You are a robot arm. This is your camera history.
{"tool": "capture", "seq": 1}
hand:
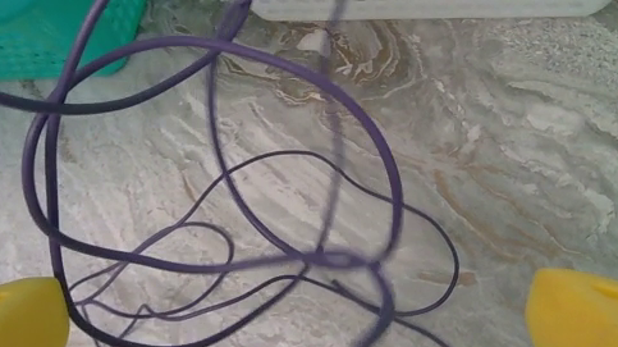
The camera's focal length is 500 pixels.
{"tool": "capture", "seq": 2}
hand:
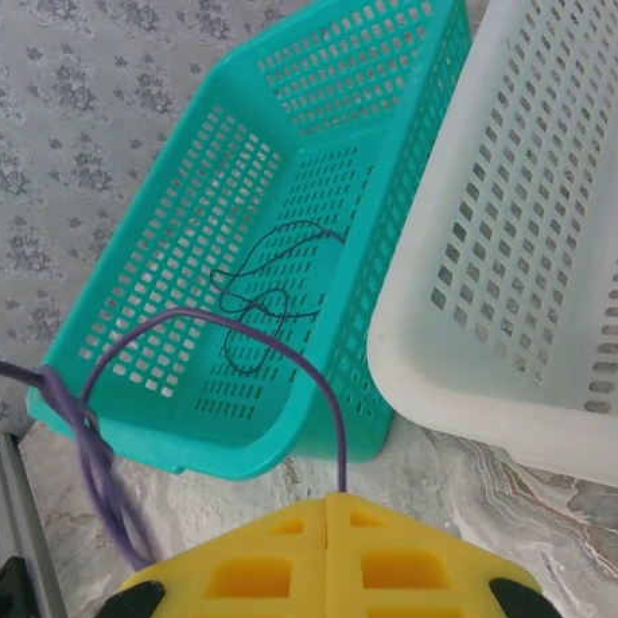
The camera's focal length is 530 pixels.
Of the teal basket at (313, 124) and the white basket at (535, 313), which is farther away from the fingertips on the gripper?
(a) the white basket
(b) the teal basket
b
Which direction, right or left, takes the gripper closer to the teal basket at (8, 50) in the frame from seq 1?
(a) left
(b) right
a
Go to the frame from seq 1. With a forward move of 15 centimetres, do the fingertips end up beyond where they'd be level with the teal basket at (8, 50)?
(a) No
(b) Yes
a
